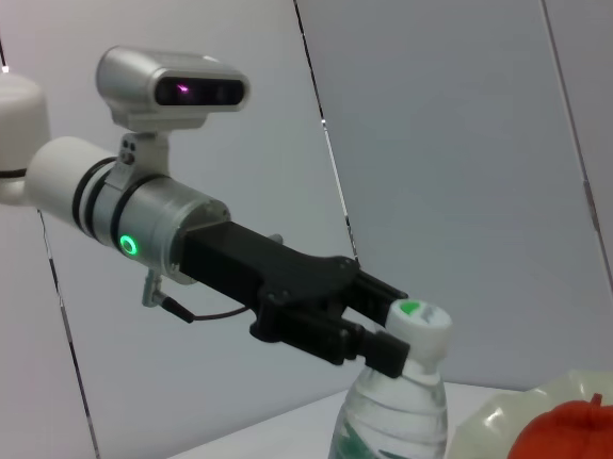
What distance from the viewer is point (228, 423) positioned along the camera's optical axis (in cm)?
84.3

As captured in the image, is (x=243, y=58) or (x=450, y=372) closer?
(x=450, y=372)

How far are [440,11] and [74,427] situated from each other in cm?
63.6

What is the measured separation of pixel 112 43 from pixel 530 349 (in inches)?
24.54

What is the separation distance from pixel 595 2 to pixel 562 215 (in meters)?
0.192

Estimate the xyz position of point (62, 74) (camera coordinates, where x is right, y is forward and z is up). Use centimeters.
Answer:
(-29.8, 80.5, 19.0)

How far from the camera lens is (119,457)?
789mm

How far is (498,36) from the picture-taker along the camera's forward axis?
0.644 meters

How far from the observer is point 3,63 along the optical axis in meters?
0.779

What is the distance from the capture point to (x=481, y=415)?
1.631 feet

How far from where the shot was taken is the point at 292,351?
88.7cm

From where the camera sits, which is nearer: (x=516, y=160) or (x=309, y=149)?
(x=516, y=160)

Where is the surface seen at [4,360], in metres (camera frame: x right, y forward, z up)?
(-0.347, 0.752, -0.151)

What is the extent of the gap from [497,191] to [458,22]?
0.595ft

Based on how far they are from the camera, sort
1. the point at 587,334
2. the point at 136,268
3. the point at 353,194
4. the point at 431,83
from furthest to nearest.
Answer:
the point at 353,194, the point at 136,268, the point at 431,83, the point at 587,334

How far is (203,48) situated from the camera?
87.7 cm

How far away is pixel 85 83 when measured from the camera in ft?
2.672

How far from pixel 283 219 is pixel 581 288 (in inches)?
16.26

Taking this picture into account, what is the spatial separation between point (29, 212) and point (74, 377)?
20.4 centimetres

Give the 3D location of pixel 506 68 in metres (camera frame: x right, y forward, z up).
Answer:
(0.198, 0.643, 0.159)

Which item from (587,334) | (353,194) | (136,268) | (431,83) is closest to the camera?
(587,334)

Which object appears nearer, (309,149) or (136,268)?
(136,268)

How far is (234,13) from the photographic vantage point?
899 mm
